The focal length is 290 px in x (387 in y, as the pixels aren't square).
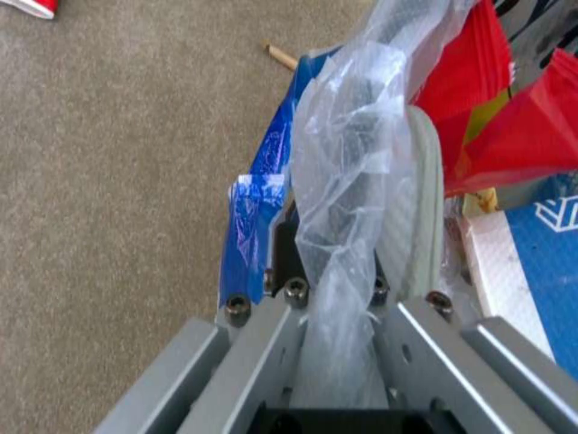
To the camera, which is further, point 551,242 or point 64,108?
point 64,108

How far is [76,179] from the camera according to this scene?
36.2 cm

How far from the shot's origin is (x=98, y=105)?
399mm

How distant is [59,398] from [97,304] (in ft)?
0.241

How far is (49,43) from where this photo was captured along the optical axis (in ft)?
1.369

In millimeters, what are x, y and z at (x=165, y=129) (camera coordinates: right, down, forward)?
(-168, -91, 403)

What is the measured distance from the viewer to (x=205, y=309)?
0.342 metres

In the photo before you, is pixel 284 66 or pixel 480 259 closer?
pixel 480 259

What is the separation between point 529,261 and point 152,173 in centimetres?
38.3

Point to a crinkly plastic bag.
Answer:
(346, 156)

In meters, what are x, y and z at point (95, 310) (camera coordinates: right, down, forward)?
(-0.211, 0.075, 0.321)

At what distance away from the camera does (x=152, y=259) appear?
0.348m

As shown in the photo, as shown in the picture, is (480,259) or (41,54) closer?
(480,259)

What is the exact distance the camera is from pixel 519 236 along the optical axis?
5.53 inches

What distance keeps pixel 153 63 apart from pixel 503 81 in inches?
17.84

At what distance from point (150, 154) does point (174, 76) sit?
0.336 ft

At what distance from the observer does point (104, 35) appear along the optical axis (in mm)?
435

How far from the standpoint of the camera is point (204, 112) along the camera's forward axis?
1.379 ft
